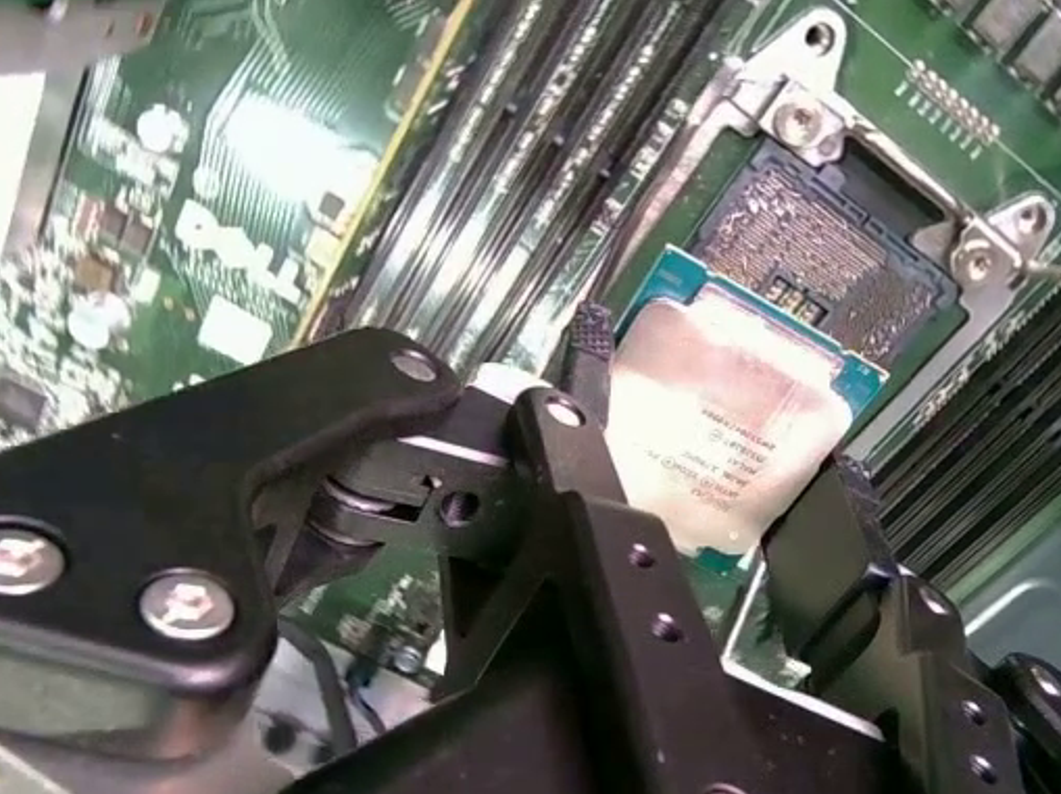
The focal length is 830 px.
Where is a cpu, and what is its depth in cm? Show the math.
Pixel: (747, 413)
Edge pixels: (614, 356), (809, 475)
Apparent size = sqrt((809 - 614)^2 + (475 - 356)^2) = 228 px
Physical size ≈ 4.2 cm
Depth = focal length * physical size / apparent size = 830 * 4.2 / 228 = 15.3 cm
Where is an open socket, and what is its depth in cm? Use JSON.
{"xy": [822, 234], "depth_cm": 16.2}
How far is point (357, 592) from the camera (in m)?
0.219
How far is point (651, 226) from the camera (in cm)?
16.4
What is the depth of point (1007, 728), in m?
0.094
